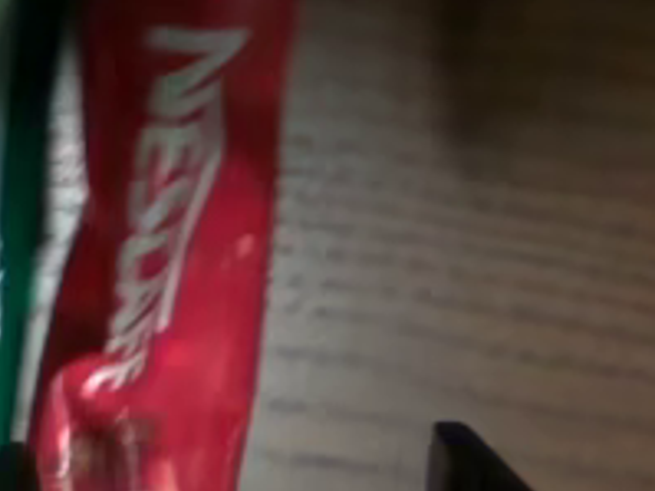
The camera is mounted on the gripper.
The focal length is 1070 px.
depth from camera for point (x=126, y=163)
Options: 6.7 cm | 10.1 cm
10.1 cm

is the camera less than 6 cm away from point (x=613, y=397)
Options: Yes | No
No

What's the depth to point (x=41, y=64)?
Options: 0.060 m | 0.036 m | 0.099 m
0.099 m

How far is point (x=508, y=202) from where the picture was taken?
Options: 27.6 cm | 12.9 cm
12.9 cm

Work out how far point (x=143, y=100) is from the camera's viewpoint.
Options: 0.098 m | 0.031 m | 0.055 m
0.098 m

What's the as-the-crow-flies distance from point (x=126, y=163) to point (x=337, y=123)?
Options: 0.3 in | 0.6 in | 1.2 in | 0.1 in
1.2 in

